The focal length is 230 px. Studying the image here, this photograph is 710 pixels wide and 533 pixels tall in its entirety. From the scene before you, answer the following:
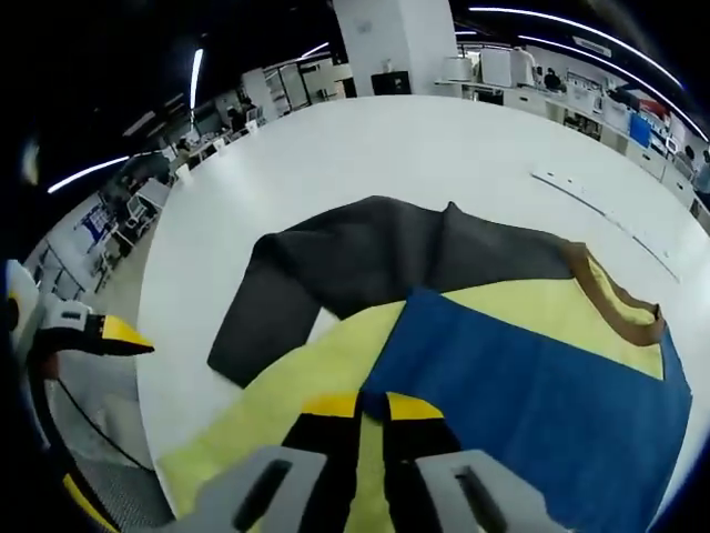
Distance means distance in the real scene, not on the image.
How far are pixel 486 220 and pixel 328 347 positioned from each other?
6.99 inches

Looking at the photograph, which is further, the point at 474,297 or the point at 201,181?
the point at 201,181

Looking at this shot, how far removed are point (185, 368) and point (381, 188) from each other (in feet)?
0.951

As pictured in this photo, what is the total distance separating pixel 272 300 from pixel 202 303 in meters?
0.098

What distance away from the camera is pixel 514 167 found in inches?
10.33

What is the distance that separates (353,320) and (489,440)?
117 millimetres

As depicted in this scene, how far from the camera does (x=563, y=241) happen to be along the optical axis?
15.9cm

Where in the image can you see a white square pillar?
(383, 44)

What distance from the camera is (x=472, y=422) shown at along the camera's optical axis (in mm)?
101

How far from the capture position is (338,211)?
235 mm

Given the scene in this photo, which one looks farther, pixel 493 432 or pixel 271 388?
pixel 271 388

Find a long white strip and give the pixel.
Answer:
(605, 217)

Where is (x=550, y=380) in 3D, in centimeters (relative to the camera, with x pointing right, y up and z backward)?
(11.1, -5.8, -10.0)

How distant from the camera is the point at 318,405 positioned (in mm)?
89

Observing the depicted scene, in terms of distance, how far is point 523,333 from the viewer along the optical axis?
125 millimetres

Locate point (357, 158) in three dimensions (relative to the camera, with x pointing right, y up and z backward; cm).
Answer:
(-1.6, 21.0, -34.9)

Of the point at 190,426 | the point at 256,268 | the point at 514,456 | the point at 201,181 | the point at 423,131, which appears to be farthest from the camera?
the point at 201,181

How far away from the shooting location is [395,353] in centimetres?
13.7

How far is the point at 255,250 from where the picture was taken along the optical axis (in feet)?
0.734
